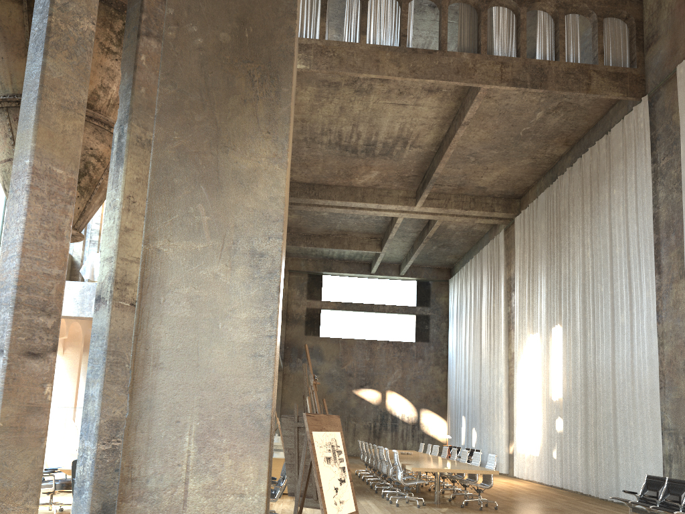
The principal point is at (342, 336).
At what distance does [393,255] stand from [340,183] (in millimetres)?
8334

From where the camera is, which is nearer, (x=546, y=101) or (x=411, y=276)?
(x=546, y=101)

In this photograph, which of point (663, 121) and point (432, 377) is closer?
point (663, 121)

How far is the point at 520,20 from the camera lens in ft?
42.2

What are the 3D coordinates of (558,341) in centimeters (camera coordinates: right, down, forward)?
(589, 14, 1601)

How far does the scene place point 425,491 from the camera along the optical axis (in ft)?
45.2

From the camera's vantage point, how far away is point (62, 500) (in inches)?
386

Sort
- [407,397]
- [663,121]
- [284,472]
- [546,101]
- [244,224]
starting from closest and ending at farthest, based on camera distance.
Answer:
[244,224] < [284,472] < [663,121] < [546,101] < [407,397]

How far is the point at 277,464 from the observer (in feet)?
39.3

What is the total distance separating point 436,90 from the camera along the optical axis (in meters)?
13.9

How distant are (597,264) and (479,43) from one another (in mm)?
5782

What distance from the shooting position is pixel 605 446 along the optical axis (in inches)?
528

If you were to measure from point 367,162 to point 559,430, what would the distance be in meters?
9.51

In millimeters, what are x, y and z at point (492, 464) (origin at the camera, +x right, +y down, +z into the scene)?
(2884, 2449, 11289)

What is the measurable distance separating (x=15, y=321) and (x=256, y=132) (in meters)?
2.34

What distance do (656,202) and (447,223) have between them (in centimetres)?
1102

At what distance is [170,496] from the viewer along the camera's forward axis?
433 centimetres

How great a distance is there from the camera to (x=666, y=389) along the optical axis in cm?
1153

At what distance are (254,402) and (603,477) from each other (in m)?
11.4

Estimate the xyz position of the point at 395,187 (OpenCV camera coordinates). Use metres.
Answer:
(1.75, -4.98, 19.58)

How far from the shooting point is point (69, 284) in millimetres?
11685

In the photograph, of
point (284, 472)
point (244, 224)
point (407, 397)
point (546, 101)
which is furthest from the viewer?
point (407, 397)

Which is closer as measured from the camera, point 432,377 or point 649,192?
point 649,192
